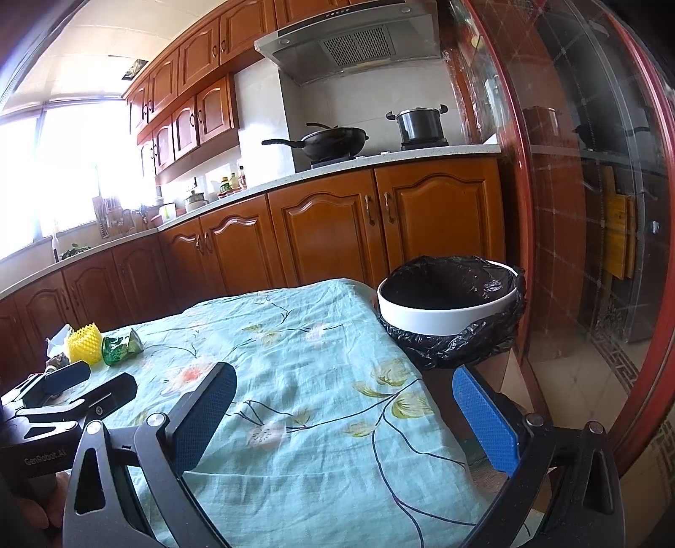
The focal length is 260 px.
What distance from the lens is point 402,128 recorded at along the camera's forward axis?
3.253 feet

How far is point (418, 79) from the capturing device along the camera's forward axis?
3.558 feet

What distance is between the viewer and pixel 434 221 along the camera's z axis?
864 millimetres

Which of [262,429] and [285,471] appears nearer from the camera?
[285,471]

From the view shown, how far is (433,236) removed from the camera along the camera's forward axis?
884 millimetres

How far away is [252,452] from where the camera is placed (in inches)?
6.12

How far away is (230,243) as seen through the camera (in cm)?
116.7

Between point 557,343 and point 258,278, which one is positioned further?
point 258,278

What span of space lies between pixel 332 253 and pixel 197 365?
0.786 metres

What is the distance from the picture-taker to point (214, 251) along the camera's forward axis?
4.000 ft

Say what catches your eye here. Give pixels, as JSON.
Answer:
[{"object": "lined bin", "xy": [449, 310]}]

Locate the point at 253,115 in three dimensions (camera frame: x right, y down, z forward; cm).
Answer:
(-51.4, -100.9, 119.3)

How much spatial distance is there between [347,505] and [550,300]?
0.724 m

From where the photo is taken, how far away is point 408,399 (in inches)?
7.39

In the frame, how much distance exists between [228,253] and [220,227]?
0.444 feet

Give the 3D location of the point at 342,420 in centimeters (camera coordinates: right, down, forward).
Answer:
(0.0, 10.0, 18.3)

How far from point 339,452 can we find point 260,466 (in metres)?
0.058
